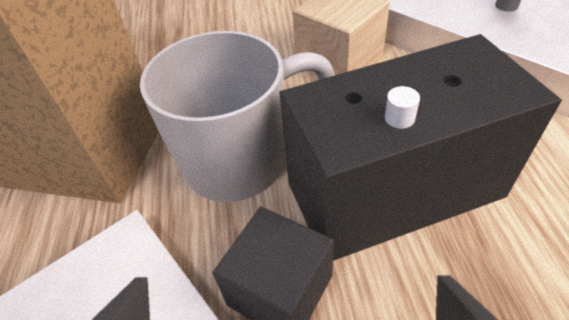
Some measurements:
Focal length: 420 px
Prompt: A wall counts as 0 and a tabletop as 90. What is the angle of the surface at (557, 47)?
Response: 90 degrees

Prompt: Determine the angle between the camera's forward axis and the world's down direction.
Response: 41 degrees

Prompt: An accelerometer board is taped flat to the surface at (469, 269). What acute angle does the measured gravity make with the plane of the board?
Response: 90 degrees

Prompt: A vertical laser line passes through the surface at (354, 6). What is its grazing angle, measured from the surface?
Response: 90 degrees

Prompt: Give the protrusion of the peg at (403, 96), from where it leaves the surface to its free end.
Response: 1 cm

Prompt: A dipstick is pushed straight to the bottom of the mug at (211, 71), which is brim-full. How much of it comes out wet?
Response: 7 cm

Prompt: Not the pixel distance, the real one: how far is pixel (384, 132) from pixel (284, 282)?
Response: 7 cm

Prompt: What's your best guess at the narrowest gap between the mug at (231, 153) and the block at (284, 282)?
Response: 3 cm

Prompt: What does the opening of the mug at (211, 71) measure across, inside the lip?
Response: 7 cm

